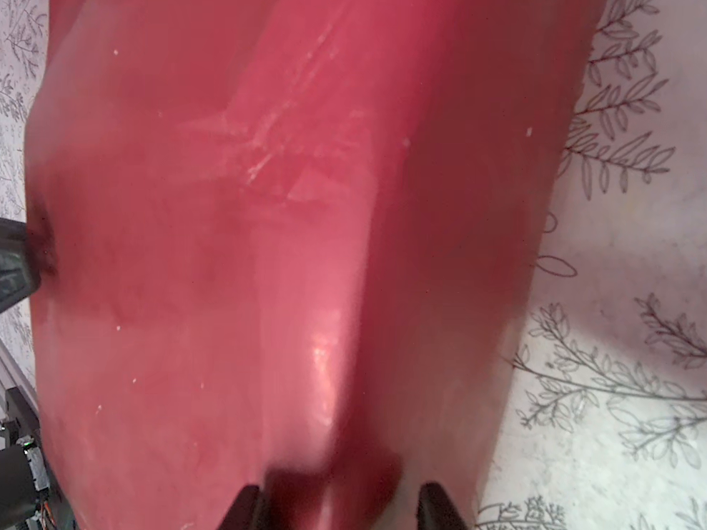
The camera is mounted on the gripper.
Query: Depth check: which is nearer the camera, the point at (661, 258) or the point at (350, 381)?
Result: I'd say the point at (350, 381).
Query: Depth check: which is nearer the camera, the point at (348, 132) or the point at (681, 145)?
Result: I'd say the point at (348, 132).
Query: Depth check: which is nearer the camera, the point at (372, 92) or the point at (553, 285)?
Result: I'd say the point at (372, 92).
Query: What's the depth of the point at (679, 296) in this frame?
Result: Its depth is about 4.4 inches.
